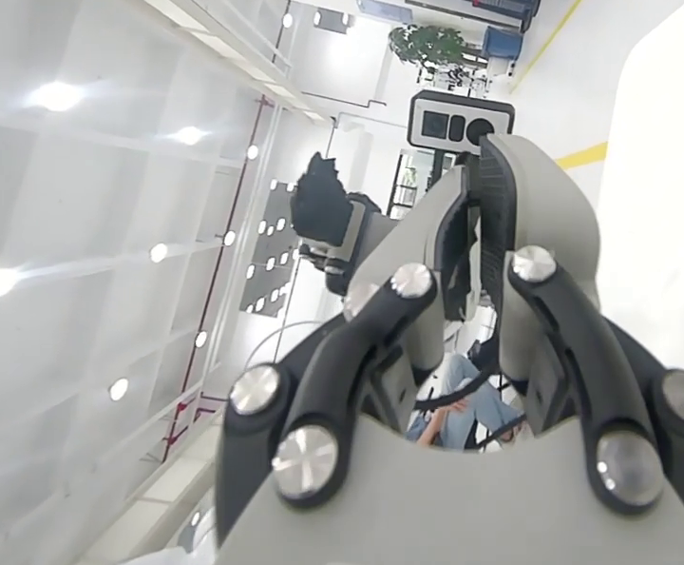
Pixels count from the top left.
estimated depth of the surface at column 452, row 45 - 4.78 m
measured distance the surface at column 378, row 502 to the surface at column 371, row 123 - 7.52 m
farthest of the surface at column 371, row 123 and the surface at column 494, row 74 - The surface at column 371, row 123
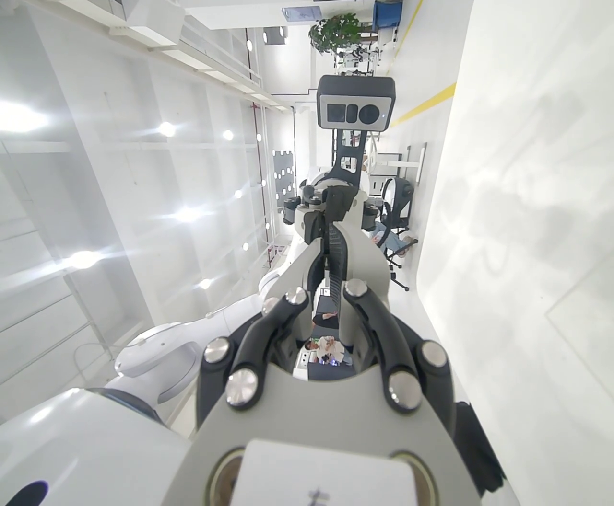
estimated depth of the surface at column 431, row 160 - 2.28 m
measured distance the surface at column 433, row 24 to the black office chair at column 398, row 195 - 1.93 m
farthest of the potted plant at column 335, row 31 and the black office chair at column 398, row 195 - The potted plant
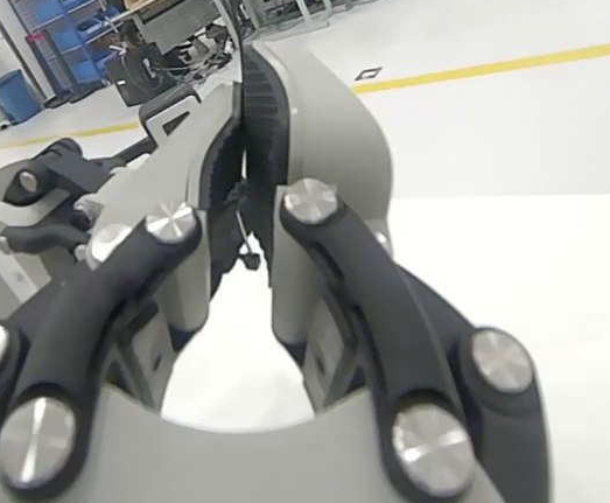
estimated depth of the surface at column 223, row 314 - 0.52 m
measured distance the surface at column 535, row 488 to the surface at column 342, row 120 - 0.06 m
farthest of the surface at column 323, row 430 and the surface at column 545, row 109 - The surface at column 545, row 109
